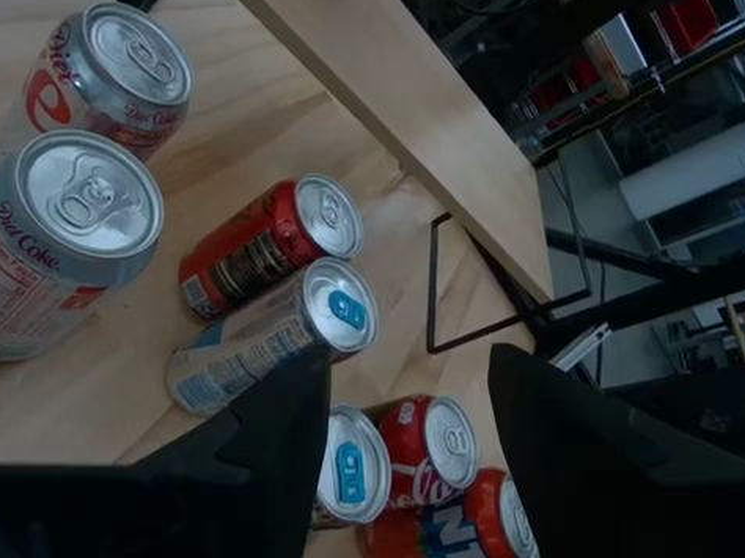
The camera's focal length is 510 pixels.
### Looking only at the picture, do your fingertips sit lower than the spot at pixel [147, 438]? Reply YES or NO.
NO

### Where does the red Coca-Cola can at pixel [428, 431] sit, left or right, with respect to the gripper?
right

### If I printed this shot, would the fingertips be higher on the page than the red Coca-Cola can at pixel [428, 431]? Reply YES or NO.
YES

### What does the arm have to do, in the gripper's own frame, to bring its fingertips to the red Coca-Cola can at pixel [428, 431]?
2.5 cm to the right, 12.7 cm down, 15.0 cm forward

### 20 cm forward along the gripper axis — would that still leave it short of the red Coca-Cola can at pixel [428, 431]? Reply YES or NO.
NO

